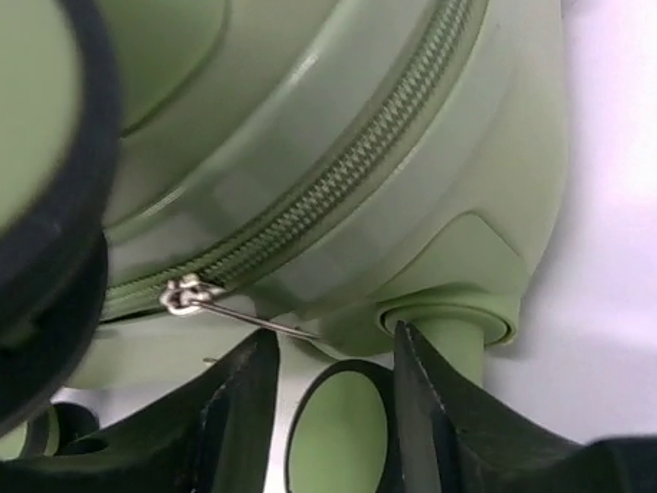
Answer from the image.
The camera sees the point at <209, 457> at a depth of 0.081 m.
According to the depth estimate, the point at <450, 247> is 0.134 m from the camera.
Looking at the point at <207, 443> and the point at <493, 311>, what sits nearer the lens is the point at <207, 443>.
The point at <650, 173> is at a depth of 0.181 m.
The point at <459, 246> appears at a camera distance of 0.135 m.
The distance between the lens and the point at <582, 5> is 0.228 m.
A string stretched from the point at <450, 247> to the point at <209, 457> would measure 0.076 m.
